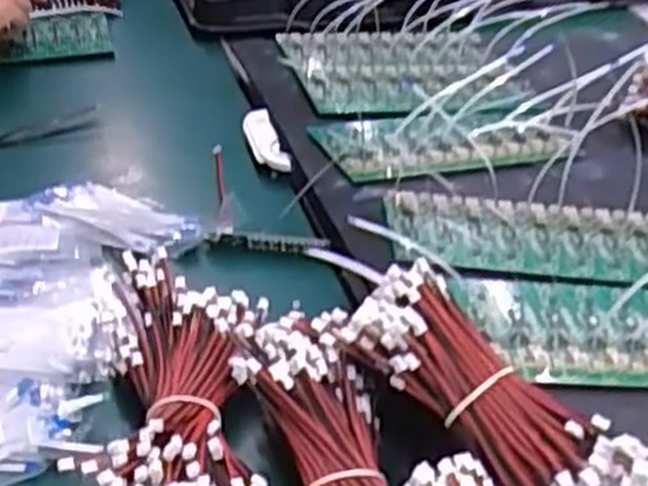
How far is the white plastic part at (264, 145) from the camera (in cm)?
72.5
